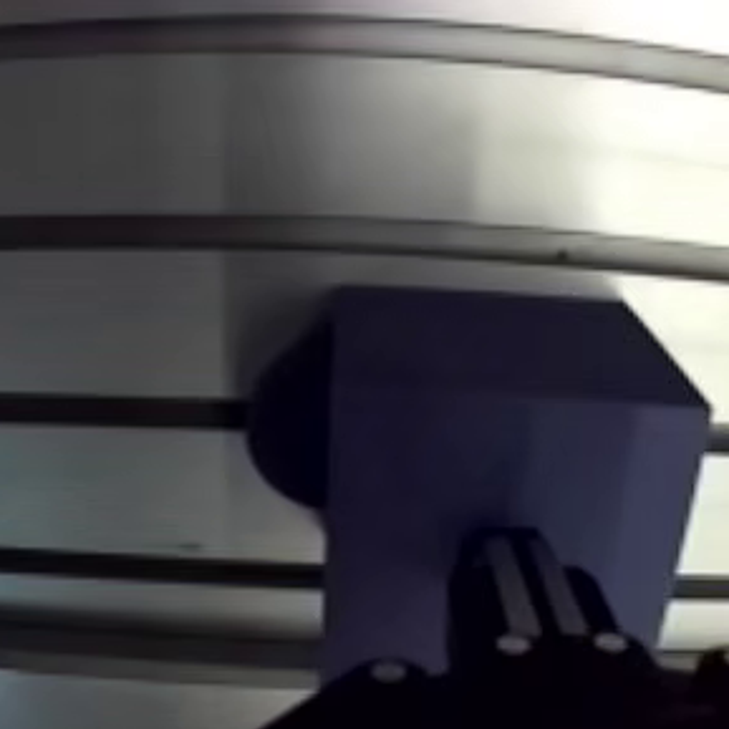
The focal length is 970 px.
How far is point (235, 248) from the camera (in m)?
0.236
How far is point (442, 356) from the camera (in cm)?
19.7
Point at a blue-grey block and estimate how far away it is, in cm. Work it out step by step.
Pixel: (518, 417)
Edge pixels: (331, 481), (692, 486)
Size in pixels = √((692 − 331)² + (486 − 481)²) = 361 px
Physical size ≈ 7.2 cm
Depth = focal length × physical size / size in pixels = 970 × 7.2 / 361 = 19.3 cm
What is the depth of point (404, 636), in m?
0.203
